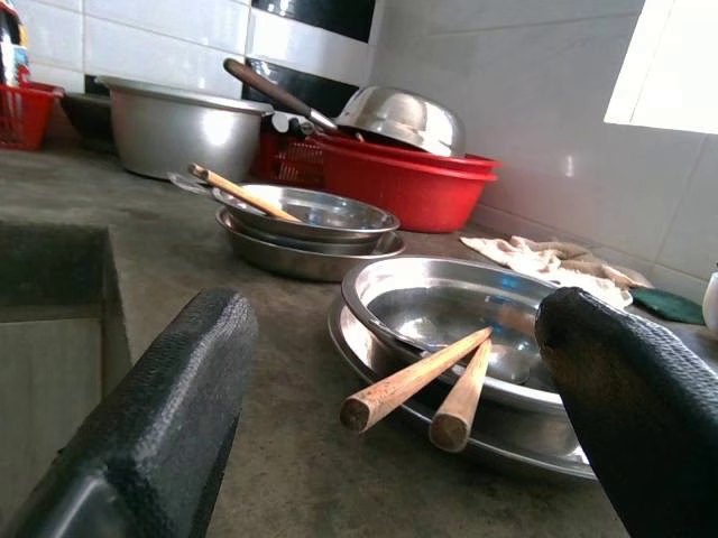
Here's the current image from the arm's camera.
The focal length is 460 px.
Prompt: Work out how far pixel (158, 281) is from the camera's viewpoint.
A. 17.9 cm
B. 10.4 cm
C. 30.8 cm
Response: C

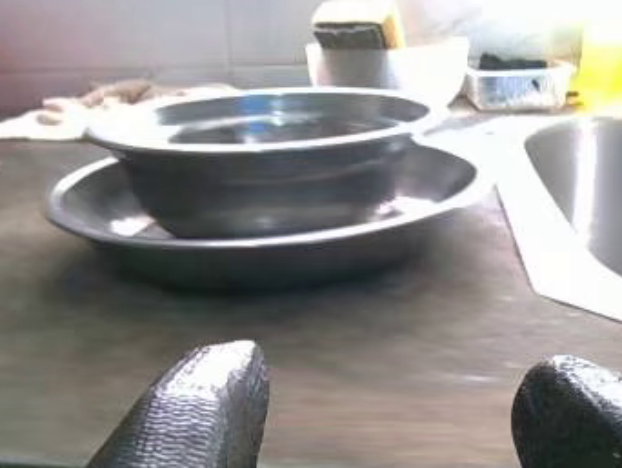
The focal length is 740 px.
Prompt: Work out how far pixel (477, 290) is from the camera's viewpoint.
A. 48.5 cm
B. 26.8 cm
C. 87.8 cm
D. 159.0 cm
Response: B

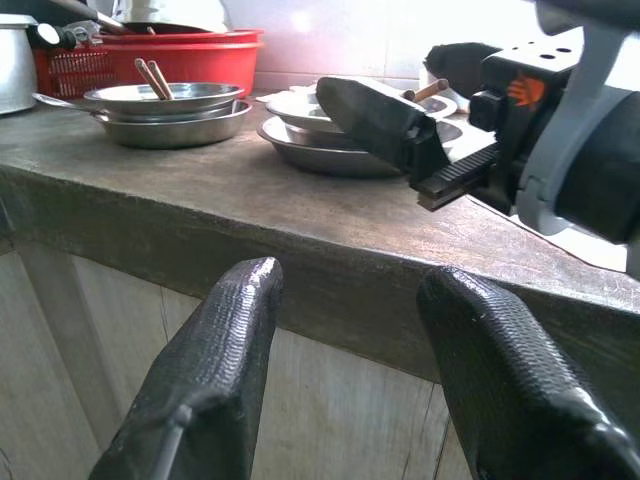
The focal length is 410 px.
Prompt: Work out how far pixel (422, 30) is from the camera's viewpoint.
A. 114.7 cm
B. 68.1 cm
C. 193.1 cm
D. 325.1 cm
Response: B

